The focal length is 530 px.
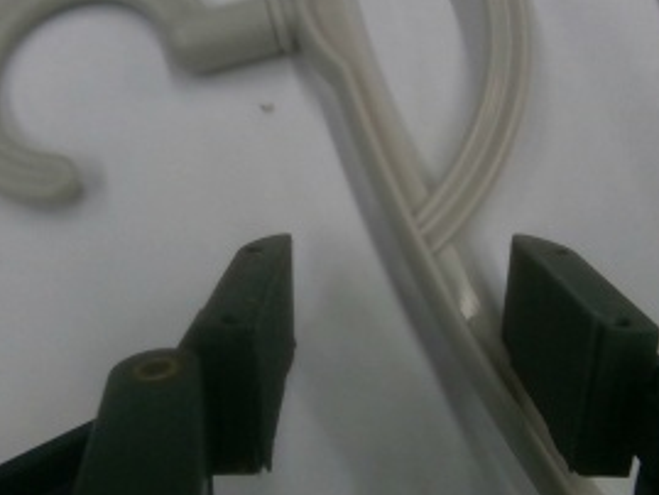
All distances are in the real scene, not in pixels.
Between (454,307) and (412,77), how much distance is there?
0.188 feet

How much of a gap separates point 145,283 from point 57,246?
2.3 cm

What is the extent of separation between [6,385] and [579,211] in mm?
132

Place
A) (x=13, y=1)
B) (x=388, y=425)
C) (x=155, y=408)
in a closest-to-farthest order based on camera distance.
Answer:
(x=155, y=408) → (x=388, y=425) → (x=13, y=1)

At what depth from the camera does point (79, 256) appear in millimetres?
124

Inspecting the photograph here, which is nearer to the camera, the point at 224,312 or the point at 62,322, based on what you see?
the point at 224,312

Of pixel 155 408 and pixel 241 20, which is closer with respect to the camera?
pixel 155 408

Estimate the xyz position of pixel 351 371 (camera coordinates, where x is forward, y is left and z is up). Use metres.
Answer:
(0.114, -0.005, -0.026)

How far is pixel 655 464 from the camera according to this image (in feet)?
0.213

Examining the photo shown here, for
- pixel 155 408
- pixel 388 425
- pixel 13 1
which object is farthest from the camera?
pixel 13 1

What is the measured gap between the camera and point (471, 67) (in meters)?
0.129

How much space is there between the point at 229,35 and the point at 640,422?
0.111 metres

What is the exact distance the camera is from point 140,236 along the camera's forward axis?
0.406 feet

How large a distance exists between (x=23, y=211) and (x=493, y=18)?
12.3 cm

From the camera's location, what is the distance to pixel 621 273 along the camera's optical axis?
11.6 centimetres

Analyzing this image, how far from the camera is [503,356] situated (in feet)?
0.355

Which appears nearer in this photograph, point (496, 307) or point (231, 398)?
point (231, 398)

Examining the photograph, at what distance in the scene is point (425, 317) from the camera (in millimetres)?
116

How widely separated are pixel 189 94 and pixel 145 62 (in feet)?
0.049

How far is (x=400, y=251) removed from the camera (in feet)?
0.394

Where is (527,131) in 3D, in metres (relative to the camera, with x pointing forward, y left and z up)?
(0.125, -0.048, 0.028)

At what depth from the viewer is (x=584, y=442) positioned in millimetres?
71

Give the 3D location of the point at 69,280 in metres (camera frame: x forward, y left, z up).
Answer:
(0.122, 0.058, -0.007)
